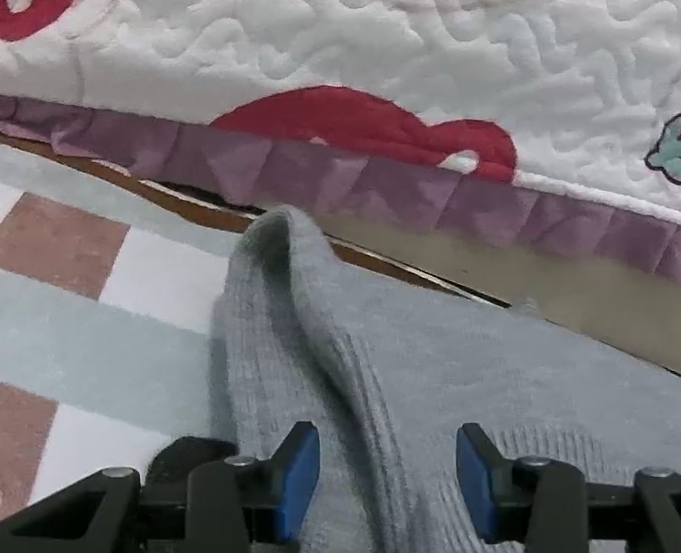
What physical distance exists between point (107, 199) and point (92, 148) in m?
0.050

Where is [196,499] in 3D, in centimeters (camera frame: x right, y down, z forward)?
(-2.4, 3.6, 8.5)

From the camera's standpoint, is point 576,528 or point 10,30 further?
point 10,30

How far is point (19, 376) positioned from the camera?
0.202m

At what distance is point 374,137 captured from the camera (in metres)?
0.340

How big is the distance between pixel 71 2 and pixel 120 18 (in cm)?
3.5

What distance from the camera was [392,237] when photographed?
38.7 cm

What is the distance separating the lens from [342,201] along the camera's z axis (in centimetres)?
36.5

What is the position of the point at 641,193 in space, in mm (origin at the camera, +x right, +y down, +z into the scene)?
(219, -64, 366)

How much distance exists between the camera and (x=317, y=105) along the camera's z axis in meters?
0.326

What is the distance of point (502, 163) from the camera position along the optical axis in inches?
13.94

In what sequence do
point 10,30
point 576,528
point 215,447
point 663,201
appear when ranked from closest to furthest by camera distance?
point 576,528 → point 215,447 → point 10,30 → point 663,201

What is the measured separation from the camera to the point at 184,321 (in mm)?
271

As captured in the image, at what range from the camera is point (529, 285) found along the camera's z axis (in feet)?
1.371

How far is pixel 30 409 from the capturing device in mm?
194

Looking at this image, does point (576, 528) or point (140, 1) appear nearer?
point (576, 528)

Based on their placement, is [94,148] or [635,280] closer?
[94,148]

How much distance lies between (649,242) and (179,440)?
358 millimetres

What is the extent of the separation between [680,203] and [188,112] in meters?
0.357

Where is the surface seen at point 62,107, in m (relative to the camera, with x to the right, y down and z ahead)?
(-0.180, -0.110, 0.319)

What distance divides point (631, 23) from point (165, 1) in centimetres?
28.4

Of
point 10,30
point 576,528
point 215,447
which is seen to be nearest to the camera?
point 576,528

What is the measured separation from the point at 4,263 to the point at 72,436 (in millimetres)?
103
